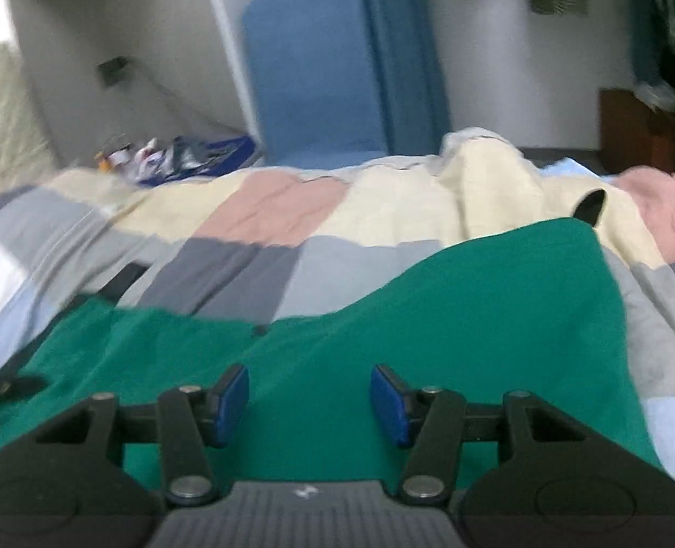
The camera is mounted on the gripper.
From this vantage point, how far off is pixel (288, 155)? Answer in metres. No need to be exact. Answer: 1.20
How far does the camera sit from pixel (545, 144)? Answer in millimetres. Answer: 1727
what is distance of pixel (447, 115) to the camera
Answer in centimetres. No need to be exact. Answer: 174
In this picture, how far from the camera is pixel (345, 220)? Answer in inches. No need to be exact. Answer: 18
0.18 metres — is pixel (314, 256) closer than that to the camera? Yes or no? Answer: no
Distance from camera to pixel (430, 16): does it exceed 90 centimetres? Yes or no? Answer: yes
